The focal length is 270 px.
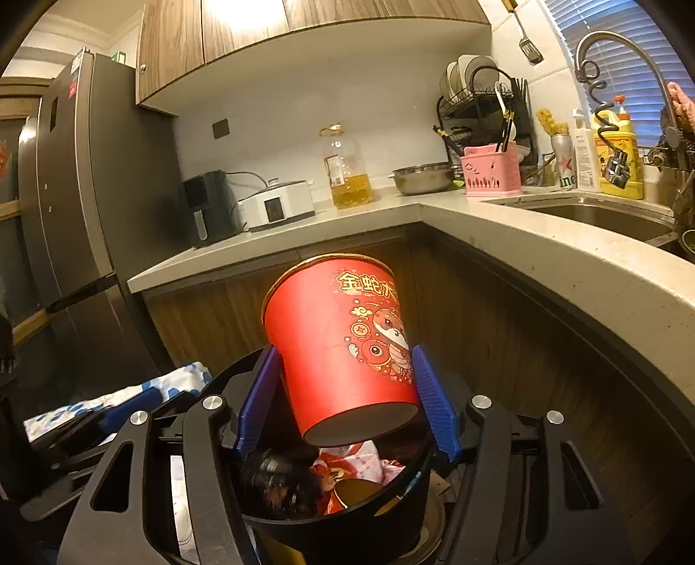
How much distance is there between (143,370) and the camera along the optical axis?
71.0 centimetres

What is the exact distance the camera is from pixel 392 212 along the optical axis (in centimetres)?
65.9

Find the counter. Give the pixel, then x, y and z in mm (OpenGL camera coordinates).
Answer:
(542, 265), at (185, 18, -202)

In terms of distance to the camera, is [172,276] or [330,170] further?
[330,170]

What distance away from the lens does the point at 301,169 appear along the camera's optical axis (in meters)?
1.142

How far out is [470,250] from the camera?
0.449 metres

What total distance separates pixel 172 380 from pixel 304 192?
774mm

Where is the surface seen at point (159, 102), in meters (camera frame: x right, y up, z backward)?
(-0.837, 0.818, -0.772)

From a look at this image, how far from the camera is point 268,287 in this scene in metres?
0.749

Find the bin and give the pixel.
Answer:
(347, 517)

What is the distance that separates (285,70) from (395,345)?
1.363 m

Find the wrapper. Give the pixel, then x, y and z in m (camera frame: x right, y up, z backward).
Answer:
(360, 460), at (0.019, -0.226, -0.292)

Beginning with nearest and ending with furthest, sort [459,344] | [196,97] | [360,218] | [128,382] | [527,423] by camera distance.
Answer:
[527,423], [459,344], [360,218], [128,382], [196,97]

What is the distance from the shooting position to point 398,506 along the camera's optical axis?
13.7 centimetres

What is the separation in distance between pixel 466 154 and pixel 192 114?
1.313m

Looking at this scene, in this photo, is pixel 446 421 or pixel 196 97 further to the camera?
pixel 196 97

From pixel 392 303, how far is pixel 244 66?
48.27 inches

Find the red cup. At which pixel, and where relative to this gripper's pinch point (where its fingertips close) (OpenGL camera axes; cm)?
(342, 343), offset (-0.2, 1.2, 1.9)

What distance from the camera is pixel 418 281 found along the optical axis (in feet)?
2.438

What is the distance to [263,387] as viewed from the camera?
0.095 m

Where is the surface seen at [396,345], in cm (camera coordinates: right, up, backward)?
(2.2, -2.7, -11.6)
